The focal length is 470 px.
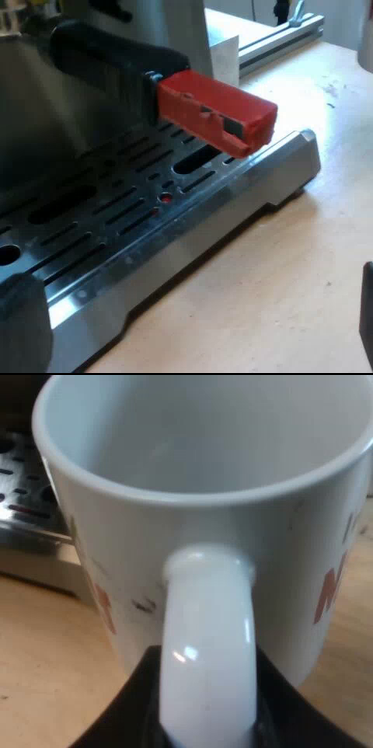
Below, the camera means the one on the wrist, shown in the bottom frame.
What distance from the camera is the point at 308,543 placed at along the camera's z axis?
10.3 cm

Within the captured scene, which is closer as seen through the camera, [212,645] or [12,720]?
[212,645]

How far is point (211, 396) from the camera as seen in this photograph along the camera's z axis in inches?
5.89

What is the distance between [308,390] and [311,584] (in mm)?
57

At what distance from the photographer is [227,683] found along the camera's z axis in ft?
0.236

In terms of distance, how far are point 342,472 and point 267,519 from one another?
0.018 m

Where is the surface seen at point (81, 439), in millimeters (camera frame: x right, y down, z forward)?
(-29, -34, 134)

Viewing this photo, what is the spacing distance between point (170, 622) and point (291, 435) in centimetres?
8.7

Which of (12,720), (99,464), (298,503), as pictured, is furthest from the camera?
(12,720)

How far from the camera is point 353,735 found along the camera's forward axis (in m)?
0.260

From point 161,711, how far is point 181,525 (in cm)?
3.5

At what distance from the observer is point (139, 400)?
0.147m

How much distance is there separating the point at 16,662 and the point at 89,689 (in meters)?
0.059

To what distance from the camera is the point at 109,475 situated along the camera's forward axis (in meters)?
0.149

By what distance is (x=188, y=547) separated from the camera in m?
0.094

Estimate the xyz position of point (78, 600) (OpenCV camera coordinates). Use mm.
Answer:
(-79, 29, 347)

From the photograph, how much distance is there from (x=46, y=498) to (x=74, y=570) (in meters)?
0.066

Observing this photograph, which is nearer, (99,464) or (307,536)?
(307,536)

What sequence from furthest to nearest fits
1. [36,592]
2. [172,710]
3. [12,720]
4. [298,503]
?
[36,592]
[12,720]
[298,503]
[172,710]

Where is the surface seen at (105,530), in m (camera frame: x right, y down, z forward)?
(-0.017, -0.007, 0.101)

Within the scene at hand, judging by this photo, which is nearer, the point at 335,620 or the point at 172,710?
the point at 172,710

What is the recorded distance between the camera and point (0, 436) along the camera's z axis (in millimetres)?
395

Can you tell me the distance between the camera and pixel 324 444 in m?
0.134
